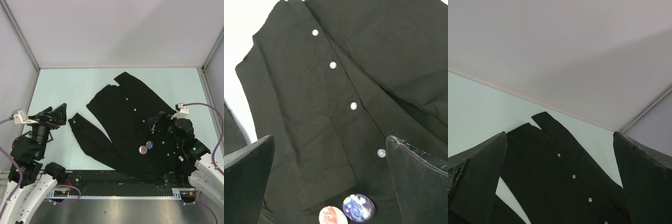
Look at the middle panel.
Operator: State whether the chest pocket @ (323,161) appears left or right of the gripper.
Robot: Left, I think.
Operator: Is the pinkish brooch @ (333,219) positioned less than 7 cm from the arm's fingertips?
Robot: Nope.
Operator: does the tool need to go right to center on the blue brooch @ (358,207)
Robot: Yep.
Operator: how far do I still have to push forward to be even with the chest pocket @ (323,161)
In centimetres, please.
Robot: 5.6 cm ahead.
